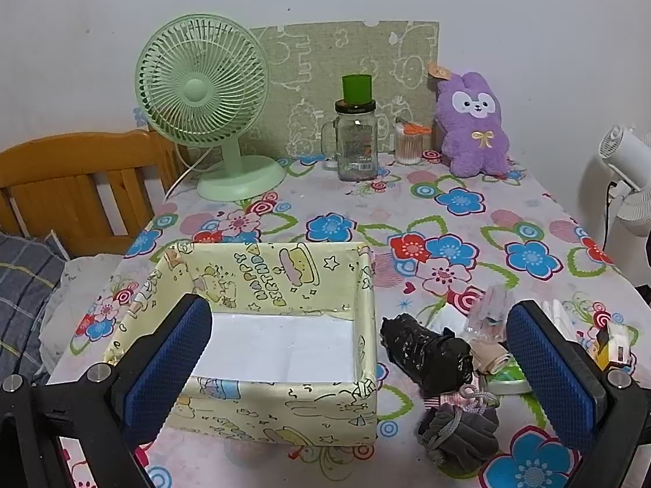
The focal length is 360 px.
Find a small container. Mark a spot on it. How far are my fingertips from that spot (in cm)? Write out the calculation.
Where the fingertips would meet: pixel (356, 288), depth ~ 13.1 cm
Small container: pixel (355, 152), depth ~ 63.7 cm
Forward = object depth - fingertip depth = 63.7 - 13.1 = 50.6 cm
Right of the fingertips ~ -0.4 cm
Down from the fingertips ~ -11.0 cm
Straight-line distance = sqrt(forward**2 + right**2 + down**2) = sqrt(50.6**2 + (-0.4)**2 + (-11.0)**2) = 51.8 cm
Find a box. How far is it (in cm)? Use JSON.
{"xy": [287, 364], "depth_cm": 30.3}
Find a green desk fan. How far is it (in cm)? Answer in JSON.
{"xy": [203, 73], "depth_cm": 46.3}
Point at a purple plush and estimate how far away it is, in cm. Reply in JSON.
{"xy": [468, 113], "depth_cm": 64.9}
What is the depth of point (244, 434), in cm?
22.1
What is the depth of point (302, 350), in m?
0.32
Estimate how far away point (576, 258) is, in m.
0.42
